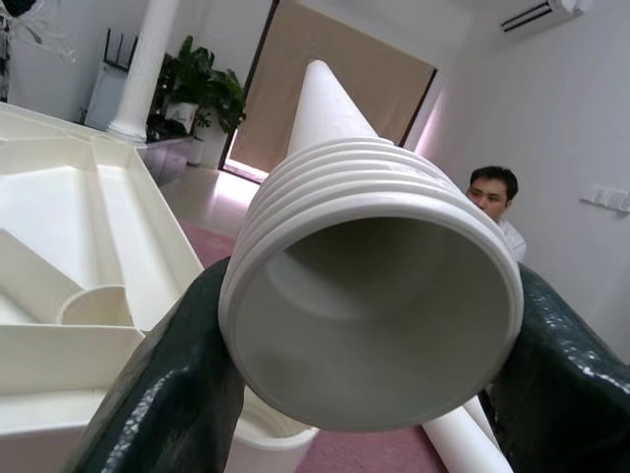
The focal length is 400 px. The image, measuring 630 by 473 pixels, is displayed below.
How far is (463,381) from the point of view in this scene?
67 mm

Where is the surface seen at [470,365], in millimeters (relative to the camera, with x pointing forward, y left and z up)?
(67, -27, -23)

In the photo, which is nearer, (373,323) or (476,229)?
(476,229)

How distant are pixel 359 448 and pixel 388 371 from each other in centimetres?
16.5

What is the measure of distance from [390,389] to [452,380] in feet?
0.038

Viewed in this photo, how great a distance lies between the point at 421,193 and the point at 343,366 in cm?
3.9

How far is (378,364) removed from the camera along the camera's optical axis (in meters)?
0.078

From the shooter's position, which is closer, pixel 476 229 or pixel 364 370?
pixel 476 229

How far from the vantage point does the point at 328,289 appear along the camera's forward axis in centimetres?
9.4

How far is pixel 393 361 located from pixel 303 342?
1.8 cm

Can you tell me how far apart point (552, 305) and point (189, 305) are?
5.9 centimetres

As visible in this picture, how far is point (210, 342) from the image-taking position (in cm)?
6.1

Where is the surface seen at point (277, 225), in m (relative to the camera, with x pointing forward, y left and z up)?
(0.059, 0.005, 0.001)

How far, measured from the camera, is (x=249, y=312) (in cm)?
6.9

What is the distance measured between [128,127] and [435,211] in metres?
0.573

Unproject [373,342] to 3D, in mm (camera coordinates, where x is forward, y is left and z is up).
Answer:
(82, -13, -24)

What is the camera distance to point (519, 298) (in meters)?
0.061

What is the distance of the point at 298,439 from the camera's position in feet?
0.462

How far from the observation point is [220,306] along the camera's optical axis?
0.207ft

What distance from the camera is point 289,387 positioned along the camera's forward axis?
0.070 m
